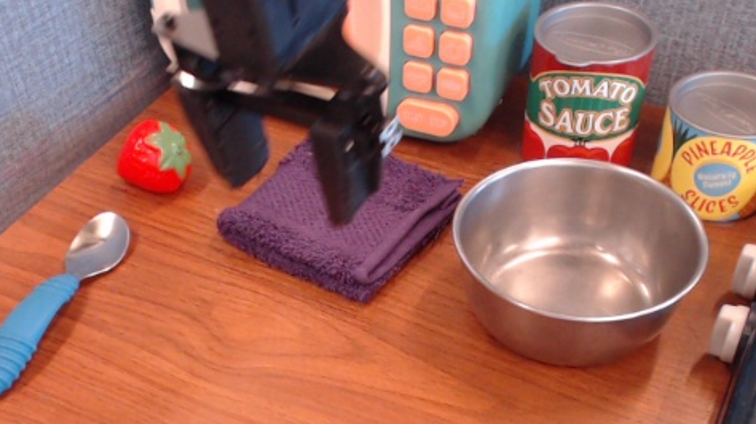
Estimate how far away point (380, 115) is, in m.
0.33
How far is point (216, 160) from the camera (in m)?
0.39
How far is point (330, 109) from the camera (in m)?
0.34
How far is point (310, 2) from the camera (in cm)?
33.4
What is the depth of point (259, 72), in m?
0.34
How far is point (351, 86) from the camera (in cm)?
32.3
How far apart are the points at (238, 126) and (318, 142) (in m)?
0.06
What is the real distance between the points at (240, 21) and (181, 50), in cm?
5.6
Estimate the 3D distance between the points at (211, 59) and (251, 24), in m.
0.03
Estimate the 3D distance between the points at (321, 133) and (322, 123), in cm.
0.3
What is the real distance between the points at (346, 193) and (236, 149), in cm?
6.2
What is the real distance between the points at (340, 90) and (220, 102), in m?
0.07
